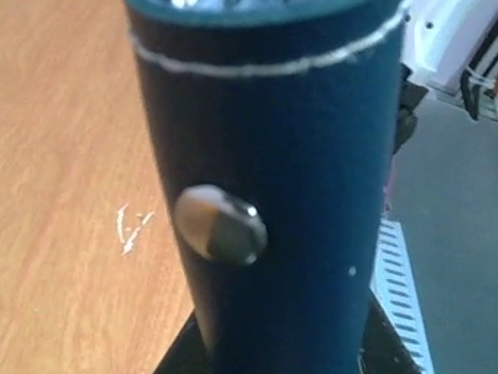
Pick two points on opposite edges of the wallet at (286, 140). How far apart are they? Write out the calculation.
Physical span ≈ 2.0 cm
Opposite edges: (149, 125), (390, 153)
Span in the image = √((390 - 149)² + (153 - 125)²) = 243 px
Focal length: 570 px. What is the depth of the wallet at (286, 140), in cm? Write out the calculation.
Depth = focal length × physical span / span in the image = 570 × 2.0 / 243 = 4.7 cm
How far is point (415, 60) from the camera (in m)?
0.432
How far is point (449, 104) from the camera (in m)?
0.808
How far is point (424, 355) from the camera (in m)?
0.432
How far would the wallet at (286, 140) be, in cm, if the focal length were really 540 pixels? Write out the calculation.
Depth = focal length × physical span / span in the image = 540 × 2.0 / 243 = 4.4 cm
